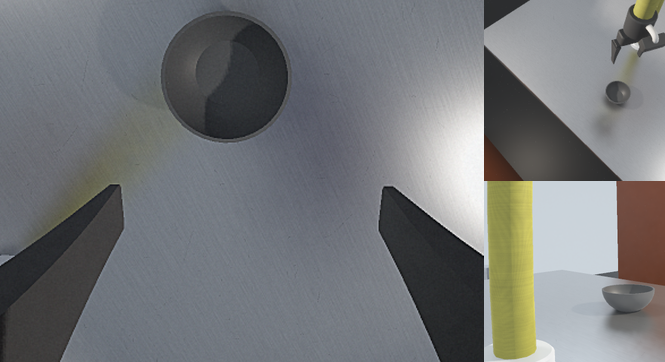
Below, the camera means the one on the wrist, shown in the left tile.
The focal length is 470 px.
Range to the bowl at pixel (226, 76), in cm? 38.0
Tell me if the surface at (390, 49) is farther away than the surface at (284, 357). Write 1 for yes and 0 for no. 0
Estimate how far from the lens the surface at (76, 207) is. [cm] 42.4
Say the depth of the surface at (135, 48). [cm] 37.6
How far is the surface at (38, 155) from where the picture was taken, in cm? 40.6
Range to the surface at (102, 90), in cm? 38.7
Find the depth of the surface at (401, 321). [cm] 47.1
